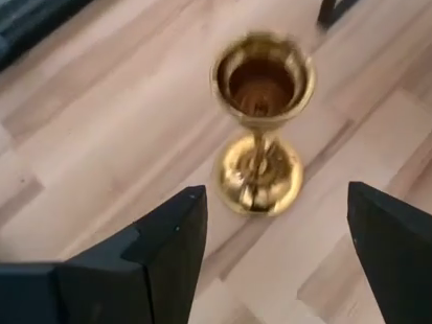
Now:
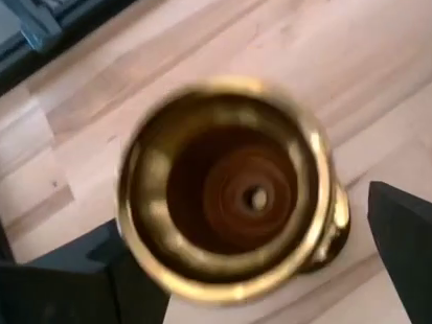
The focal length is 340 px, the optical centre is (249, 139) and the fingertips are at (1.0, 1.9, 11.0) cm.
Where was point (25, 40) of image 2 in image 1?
out of view
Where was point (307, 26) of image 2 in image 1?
[221, 22]
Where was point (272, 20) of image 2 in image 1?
[193, 20]
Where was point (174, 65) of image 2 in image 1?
[117, 64]
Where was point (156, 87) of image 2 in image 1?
[104, 84]
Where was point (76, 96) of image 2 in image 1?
[29, 102]
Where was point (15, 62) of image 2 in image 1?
out of view
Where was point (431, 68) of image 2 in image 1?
[311, 44]
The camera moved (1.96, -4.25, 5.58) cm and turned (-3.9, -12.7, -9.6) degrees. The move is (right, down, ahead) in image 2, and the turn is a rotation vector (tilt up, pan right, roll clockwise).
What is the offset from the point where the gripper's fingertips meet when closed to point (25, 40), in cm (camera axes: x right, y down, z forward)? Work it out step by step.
In image 1: out of view, so can't triangulate
Depth by eye ≈ 24.5 cm
Right of the camera ≈ -16.4 cm
Down from the camera ≈ -7.3 cm
Offset = (right, down, depth) - fingertips = (-16.4, -7.3, 24.5) - (1.0, 1.9, 11.0) = (-17.4, -9.2, 13.5) cm
Would the fingertips close on that exact spot? no
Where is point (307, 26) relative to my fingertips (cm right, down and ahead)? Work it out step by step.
In image 1: (221, 22)
Lens distortion: small
With the camera's turn undone = (221, 22) rotated by (3.9, 12.7, 9.6) degrees = (320, -3)
Parallax in y = -3 - 26 = -29 px
Pixels from centre = -3 - 139 = -142 px
Depth = (focal length · move down - pixels from centre · move ahead) / parallax = (340 · (-4.25) - (-142) · 5.58) / (-29) = (-1445 - (-792.36)) / (-29) = -652.64 / (-29) = 22.5 cm
Right of the camera = (x - centre x) · depth / focal length = (307 - 249) · 22.5 / 340 = 3.8 cm
Down from the camera = (y - centre y) · depth / focal length = (26 - 139) · 22.5 / 340 = -7.5 cm
Offset = (right, down, depth) - fingertips = (3.8, -7.5, 22.5) - (1.0, 1.9, 11.0) = (2.8, -9.4, 11.5) cm
Would the fingertips close on that exact spot? no
